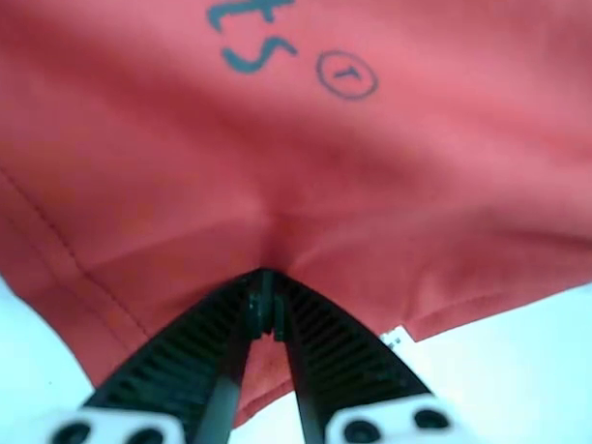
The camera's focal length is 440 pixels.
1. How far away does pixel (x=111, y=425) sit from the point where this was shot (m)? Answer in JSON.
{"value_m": 0.07}
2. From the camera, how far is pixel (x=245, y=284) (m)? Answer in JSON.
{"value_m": 0.12}
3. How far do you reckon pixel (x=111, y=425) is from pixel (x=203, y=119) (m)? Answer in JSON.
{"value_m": 0.07}
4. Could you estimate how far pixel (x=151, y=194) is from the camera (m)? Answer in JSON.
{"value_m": 0.12}
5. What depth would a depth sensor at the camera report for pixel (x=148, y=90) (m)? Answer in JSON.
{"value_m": 0.11}
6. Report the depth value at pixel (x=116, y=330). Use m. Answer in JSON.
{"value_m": 0.13}
